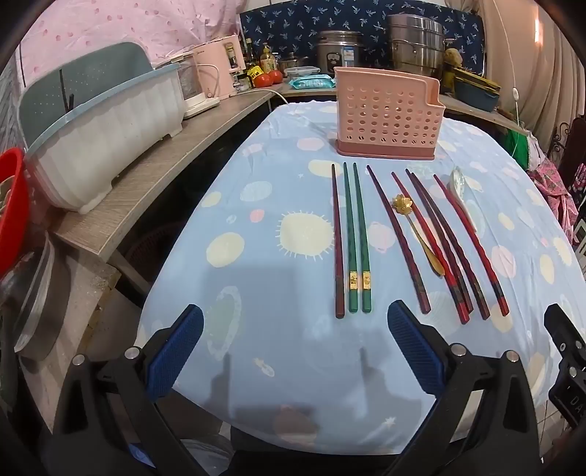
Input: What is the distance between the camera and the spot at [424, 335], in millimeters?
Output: 77 mm
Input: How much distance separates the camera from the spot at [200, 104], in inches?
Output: 22.8 in
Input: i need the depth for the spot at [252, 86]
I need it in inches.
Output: 34.4 in
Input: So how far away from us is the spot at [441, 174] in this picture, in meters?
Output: 0.303 m
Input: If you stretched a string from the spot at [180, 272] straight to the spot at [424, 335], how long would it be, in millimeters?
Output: 243 mm
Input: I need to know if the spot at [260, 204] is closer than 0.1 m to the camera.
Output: no
